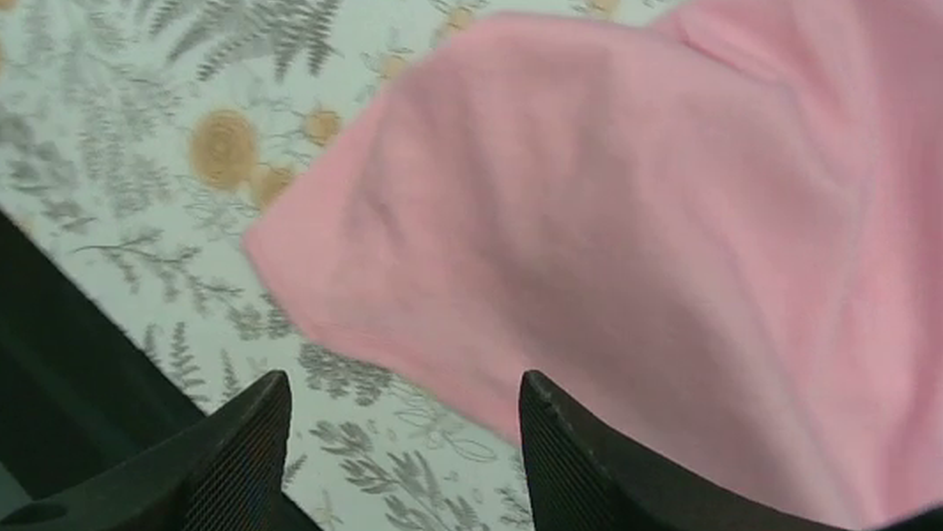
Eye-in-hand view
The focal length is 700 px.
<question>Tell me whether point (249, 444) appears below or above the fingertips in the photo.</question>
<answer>Below.</answer>
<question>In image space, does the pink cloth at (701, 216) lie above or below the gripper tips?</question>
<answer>Above.</answer>
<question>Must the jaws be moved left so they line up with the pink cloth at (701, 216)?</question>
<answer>No.</answer>
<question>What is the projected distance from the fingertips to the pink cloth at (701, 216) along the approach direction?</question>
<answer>9.8 centimeters.</answer>
